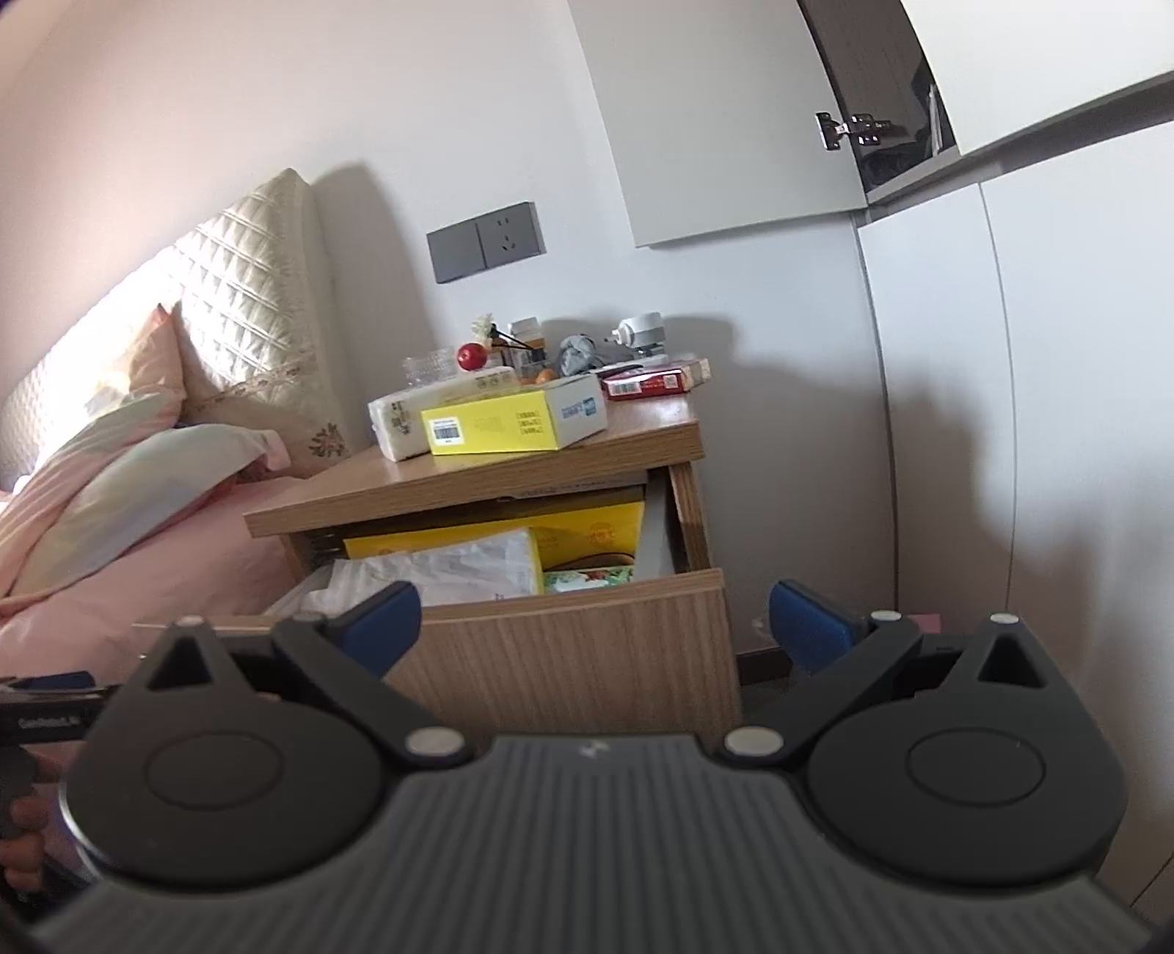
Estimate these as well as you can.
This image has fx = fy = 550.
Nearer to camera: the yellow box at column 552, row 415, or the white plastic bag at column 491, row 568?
yellow box
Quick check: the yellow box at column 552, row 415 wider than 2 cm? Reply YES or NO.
YES
